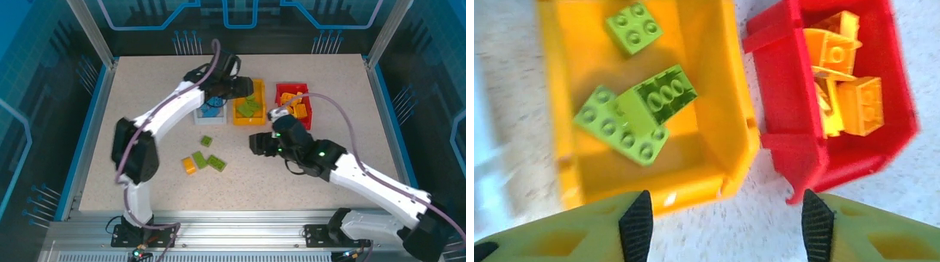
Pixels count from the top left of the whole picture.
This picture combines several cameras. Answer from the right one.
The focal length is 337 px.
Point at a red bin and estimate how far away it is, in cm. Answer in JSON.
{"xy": [792, 103], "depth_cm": 27.0}
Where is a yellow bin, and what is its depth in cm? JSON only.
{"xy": [706, 10], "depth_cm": 24.3}
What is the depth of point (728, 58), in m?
0.224
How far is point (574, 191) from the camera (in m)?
0.171
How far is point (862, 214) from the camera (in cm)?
7.4
